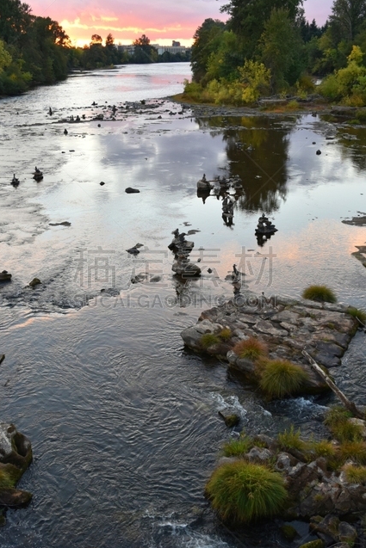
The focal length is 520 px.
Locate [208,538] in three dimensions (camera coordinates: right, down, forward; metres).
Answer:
(0.68, 7.01, 13.57)

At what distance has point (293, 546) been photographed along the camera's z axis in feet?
43.4

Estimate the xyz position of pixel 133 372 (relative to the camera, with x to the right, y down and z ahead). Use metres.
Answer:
(-2.02, 3.96, 20.77)

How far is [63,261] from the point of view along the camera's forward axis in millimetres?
31428

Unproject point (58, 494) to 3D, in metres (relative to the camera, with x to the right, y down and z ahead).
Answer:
(-3.67, 6.48, 15.05)

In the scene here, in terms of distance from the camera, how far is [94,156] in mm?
62252

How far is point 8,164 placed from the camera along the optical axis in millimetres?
57223

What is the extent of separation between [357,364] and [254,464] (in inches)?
315

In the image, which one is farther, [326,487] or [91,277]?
[91,277]

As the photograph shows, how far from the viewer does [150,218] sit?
39665mm

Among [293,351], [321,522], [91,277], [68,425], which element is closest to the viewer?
[321,522]

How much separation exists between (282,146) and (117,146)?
846 inches

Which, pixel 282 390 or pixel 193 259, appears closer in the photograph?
pixel 282 390

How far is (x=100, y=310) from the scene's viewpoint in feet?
84.6

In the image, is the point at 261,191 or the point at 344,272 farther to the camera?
the point at 261,191

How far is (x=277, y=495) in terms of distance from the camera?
552 inches

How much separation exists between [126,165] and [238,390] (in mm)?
42138

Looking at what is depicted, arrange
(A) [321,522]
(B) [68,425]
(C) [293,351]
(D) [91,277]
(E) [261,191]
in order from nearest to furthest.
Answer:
(A) [321,522], (B) [68,425], (C) [293,351], (D) [91,277], (E) [261,191]

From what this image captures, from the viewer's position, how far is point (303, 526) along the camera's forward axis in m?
13.8

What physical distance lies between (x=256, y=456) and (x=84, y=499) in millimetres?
5201

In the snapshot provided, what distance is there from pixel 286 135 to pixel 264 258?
47418 mm

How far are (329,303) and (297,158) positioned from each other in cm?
3809

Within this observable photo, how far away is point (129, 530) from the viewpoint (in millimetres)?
13839
